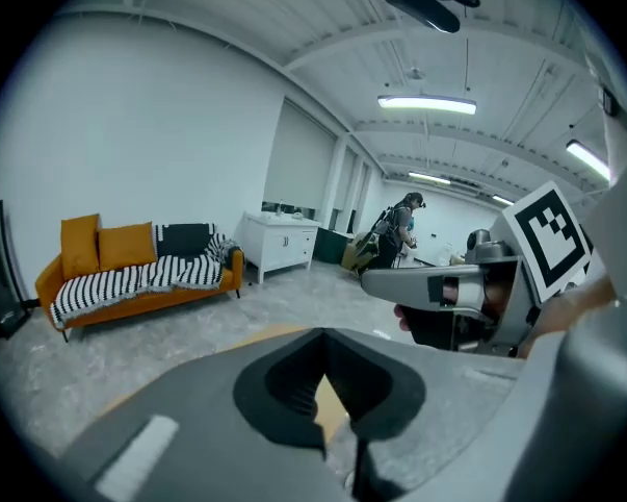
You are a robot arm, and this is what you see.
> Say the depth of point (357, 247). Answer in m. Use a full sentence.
Relative to the camera, point (357, 247) sits at a depth of 2.82 m.
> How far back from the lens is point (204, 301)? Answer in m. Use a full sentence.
The estimated depth of point (204, 301) from the camera is 1.38 m.
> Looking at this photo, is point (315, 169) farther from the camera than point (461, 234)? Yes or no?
No.
